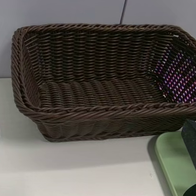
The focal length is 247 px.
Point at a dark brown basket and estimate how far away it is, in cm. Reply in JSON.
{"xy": [116, 78], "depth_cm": 47.3}
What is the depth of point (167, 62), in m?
0.45
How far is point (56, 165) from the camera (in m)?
0.36
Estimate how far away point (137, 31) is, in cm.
41.6
